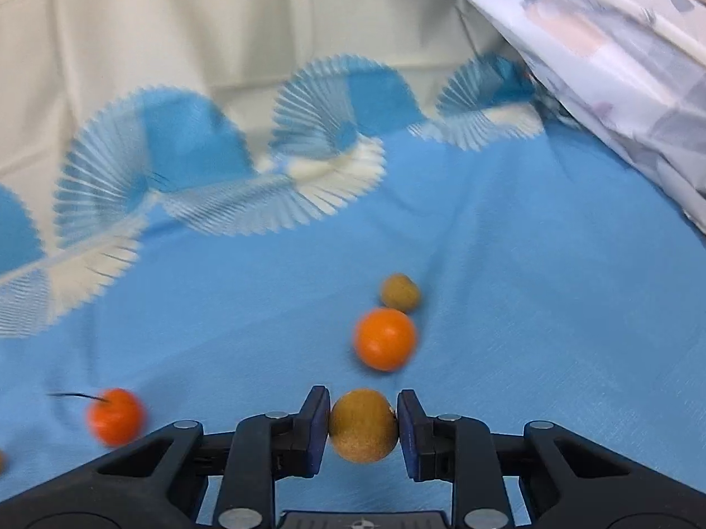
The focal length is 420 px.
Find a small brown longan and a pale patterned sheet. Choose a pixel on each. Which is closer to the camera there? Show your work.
Small brown longan: at (363, 426), depth ~ 12.0 cm
Pale patterned sheet: at (675, 93), depth ~ 36.8 cm
Compare the depths: 12.0 < 36.8
Closer to the camera: small brown longan
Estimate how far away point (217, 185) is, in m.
0.459
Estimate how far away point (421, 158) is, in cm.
46.0
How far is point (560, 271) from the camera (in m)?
0.297
